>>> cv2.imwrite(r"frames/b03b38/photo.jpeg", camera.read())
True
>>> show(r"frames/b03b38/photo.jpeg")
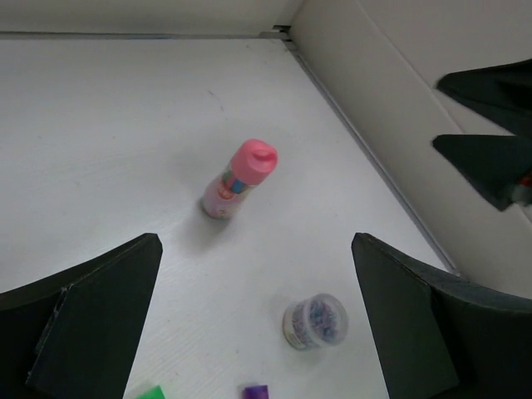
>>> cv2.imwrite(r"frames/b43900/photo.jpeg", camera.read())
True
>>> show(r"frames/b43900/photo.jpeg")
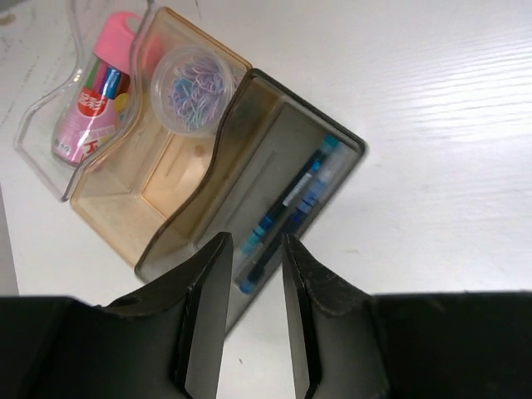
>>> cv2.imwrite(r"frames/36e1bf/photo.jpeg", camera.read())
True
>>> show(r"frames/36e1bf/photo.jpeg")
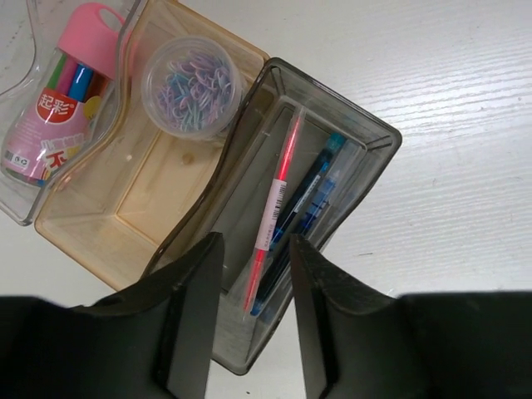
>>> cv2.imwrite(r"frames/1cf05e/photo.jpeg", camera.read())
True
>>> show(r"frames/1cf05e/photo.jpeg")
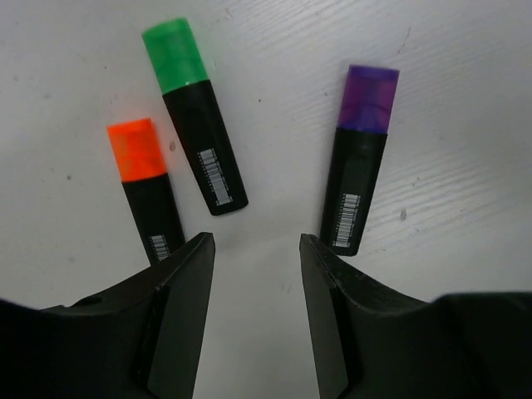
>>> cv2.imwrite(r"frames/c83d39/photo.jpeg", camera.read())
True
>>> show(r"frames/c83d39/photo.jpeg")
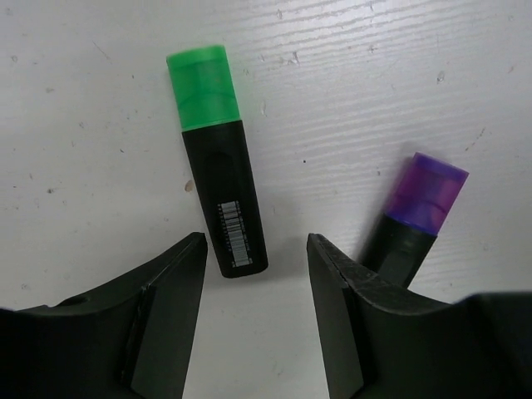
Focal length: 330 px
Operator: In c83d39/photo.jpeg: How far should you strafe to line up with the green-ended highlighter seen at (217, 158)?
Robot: 0.017 m to the left
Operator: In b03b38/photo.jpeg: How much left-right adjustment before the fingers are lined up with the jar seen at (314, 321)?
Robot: 0.057 m to the right
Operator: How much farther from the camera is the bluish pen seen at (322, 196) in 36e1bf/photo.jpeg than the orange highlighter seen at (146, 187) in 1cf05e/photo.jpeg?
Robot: 0.038 m
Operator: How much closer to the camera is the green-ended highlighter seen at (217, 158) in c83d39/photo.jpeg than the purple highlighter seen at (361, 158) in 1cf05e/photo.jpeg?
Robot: 0.030 m
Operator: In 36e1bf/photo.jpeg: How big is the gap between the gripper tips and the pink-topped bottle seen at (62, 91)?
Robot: 0.171 m
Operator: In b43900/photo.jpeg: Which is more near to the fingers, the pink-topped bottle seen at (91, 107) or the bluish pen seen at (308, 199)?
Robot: The bluish pen
